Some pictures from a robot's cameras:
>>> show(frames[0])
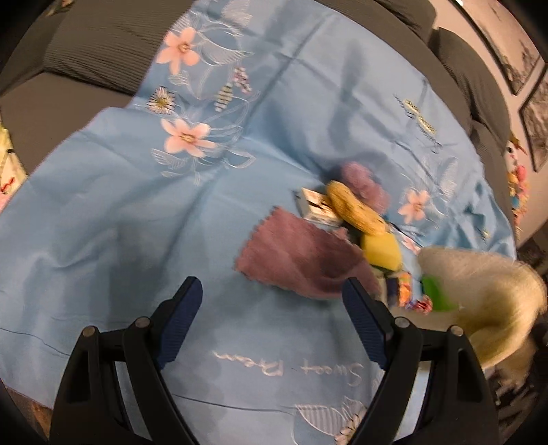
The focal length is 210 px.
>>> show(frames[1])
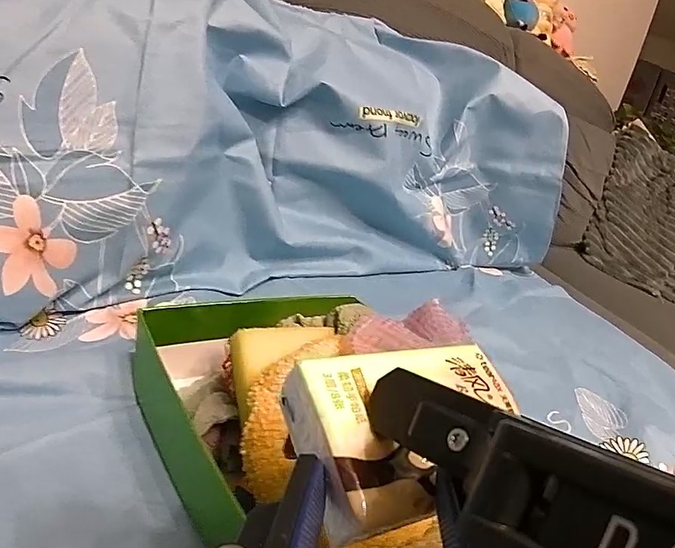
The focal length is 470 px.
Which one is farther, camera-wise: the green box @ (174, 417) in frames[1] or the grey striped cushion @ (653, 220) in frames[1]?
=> The grey striped cushion.
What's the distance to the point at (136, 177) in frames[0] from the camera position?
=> 0.203 m.
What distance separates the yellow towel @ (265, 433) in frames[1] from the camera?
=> 0.207 m.
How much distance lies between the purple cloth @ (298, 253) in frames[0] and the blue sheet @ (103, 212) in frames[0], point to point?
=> 0.226 m.
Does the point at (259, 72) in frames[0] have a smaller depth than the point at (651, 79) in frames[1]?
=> Yep.
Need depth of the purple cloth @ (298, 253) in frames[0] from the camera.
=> 0.255 m.
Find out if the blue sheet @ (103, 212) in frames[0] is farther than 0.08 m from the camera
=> Yep.
